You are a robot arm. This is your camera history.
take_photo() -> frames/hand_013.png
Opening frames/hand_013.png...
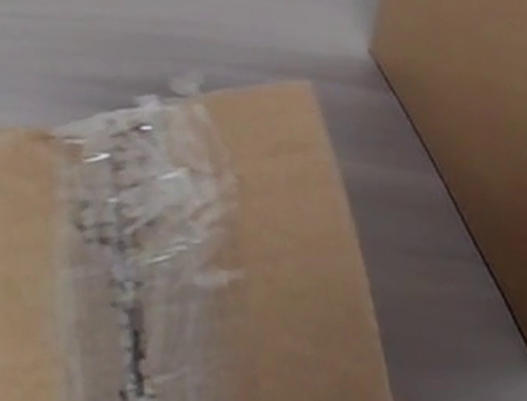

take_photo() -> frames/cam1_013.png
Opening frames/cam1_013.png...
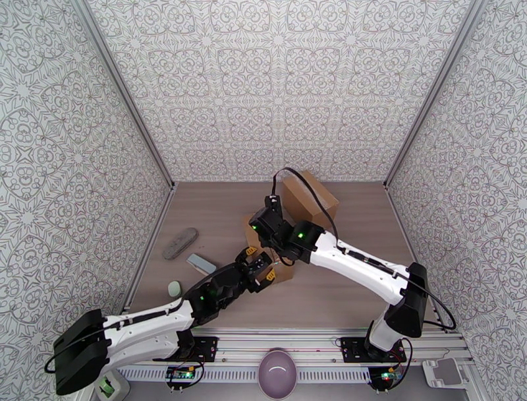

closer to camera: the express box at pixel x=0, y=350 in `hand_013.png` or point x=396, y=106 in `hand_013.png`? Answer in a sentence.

The nearer one is the express box at pixel x=0, y=350 in `hand_013.png`.

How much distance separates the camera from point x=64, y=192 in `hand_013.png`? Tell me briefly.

Close to 19.6 centimeters.

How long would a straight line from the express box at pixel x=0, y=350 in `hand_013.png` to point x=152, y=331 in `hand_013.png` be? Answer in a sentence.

It's about 4.4 centimeters.

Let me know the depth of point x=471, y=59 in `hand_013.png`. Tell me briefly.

Estimated at 31.0 centimeters.

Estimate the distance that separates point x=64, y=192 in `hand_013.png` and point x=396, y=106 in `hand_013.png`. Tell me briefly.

approx 26.2 centimeters

